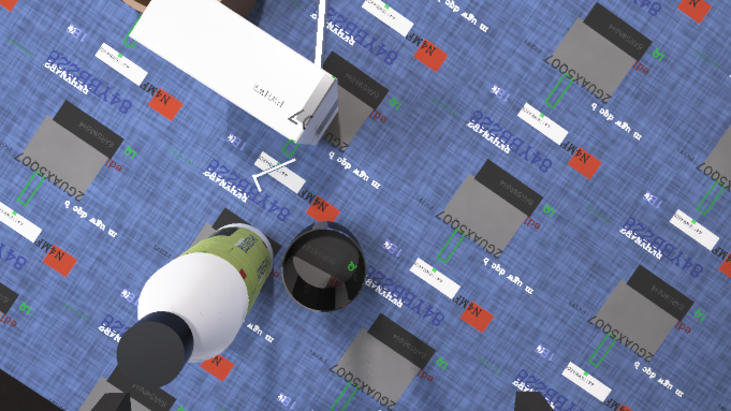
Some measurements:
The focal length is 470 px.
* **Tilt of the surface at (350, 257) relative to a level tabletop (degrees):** 0 degrees
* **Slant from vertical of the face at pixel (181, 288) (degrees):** 24 degrees
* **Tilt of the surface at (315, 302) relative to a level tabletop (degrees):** 88 degrees
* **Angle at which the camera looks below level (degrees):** 82 degrees
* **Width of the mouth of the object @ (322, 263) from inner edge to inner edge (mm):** 59 mm
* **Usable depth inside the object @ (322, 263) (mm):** 46 mm
